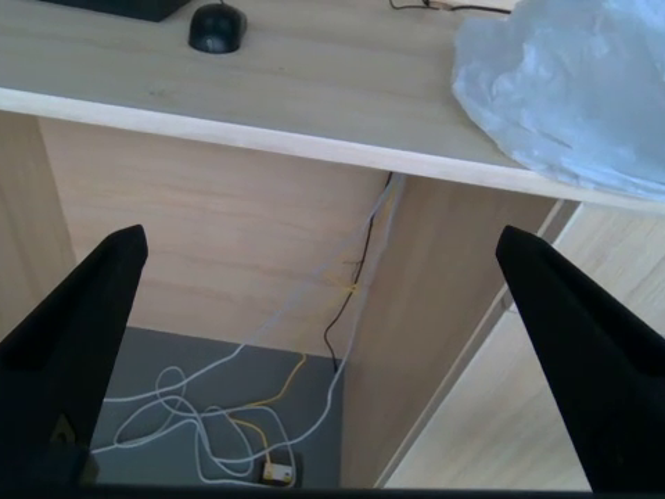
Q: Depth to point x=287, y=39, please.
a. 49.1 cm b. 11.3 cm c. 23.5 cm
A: a
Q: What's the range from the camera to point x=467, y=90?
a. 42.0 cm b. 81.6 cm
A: a
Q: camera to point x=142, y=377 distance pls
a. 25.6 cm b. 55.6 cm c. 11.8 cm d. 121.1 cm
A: d
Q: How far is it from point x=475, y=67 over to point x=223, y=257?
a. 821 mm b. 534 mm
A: a
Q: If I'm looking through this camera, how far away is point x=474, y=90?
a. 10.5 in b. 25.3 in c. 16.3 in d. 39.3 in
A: c
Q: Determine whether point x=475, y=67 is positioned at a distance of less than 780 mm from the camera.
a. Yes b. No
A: a
